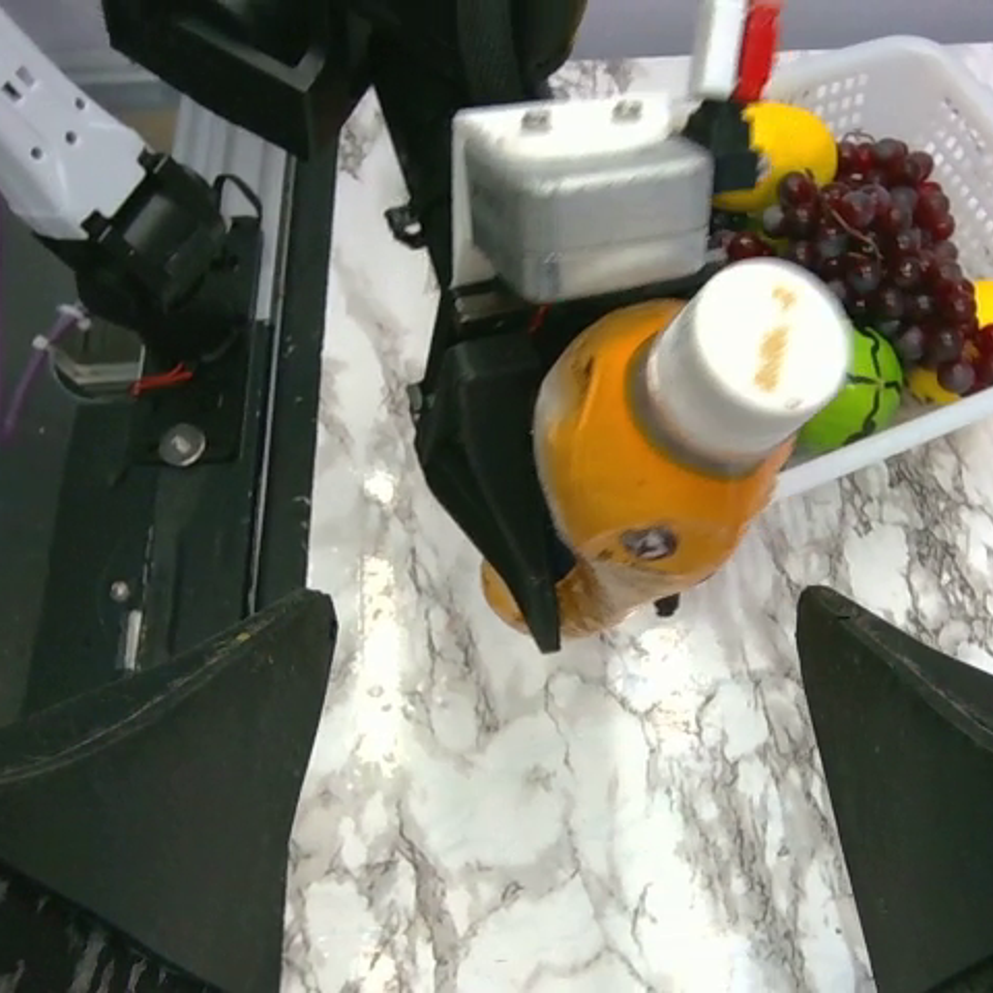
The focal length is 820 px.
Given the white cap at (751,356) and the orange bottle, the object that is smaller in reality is the white cap.
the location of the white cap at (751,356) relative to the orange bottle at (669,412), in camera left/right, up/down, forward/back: 1.2 centimeters to the right, 0.8 centimeters up and 1.4 centimeters back
